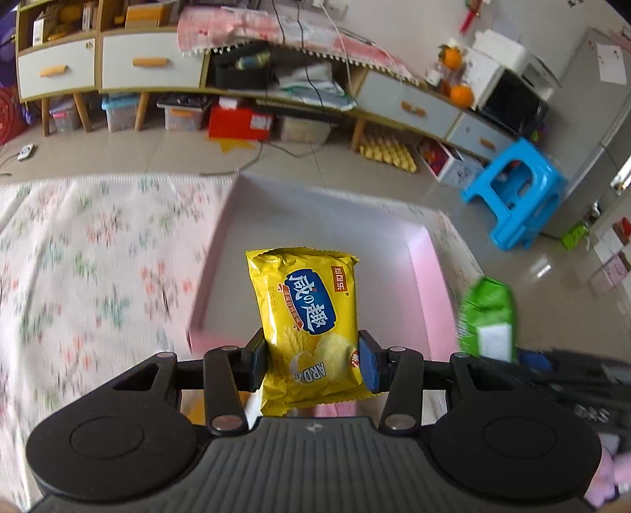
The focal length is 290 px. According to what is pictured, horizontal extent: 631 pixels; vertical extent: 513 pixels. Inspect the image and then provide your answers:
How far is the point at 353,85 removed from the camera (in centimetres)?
74.7

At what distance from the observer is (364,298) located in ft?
0.849

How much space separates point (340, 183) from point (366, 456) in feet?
2.822

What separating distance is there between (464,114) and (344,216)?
89.4cm

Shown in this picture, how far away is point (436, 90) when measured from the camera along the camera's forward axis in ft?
2.610

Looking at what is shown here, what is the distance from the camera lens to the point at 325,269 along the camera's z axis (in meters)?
0.133

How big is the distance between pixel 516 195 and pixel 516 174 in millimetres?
97

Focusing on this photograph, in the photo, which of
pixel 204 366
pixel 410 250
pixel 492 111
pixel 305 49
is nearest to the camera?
pixel 204 366

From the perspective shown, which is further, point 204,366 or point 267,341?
point 267,341

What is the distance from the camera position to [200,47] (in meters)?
0.545

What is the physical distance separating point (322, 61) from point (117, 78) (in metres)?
0.586

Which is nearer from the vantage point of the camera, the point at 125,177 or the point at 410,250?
the point at 125,177

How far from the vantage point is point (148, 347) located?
0.167 metres

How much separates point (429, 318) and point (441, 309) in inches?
0.57

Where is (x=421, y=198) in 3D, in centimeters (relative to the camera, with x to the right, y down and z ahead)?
(38.0, -24.2, 96.0)

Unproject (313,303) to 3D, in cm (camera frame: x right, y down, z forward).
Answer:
(0.0, 1.6, 12.7)

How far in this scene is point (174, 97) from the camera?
2.181 ft

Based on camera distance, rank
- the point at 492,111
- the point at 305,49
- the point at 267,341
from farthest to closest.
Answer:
the point at 492,111 > the point at 305,49 > the point at 267,341

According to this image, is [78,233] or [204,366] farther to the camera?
[78,233]

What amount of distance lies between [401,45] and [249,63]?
21.93 inches

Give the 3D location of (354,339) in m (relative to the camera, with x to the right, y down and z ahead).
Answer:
(0.018, 0.032, 0.127)

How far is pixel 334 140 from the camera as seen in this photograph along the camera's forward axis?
0.990m

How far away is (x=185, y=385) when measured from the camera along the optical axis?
8.7cm
